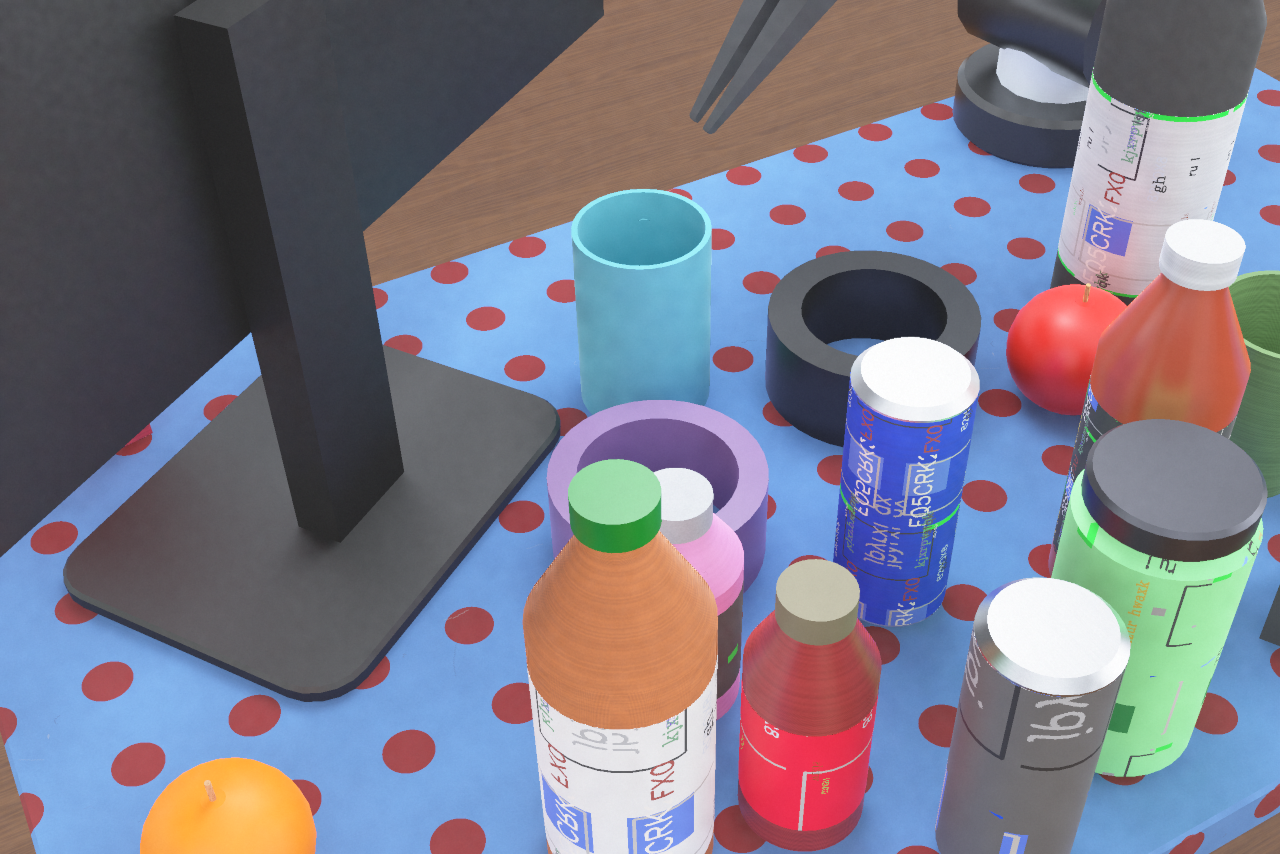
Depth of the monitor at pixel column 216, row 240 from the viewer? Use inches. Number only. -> 24.7
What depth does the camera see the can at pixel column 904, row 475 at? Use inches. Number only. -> 24.9
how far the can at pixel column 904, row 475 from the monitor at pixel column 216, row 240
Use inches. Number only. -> 11.8
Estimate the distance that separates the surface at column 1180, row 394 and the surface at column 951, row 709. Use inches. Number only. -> 6.6
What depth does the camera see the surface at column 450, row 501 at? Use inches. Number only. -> 29.7
